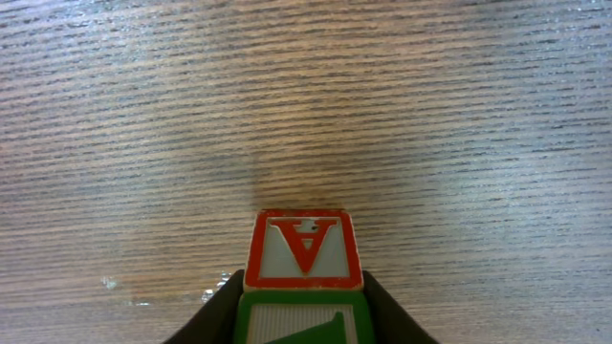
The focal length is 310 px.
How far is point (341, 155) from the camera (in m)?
0.091
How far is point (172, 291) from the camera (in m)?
0.125
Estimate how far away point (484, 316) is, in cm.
13.2
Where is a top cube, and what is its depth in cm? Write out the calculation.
Pixel: (302, 254)
Endpoints: (250, 250), (356, 248)
Span in the image = √((356 − 250)² + (250 − 248)²) = 106 px
True span ≈ 2.9 cm
Depth = focal length × true span / span in the image = 310 × 2.9 / 106 = 8.5 cm
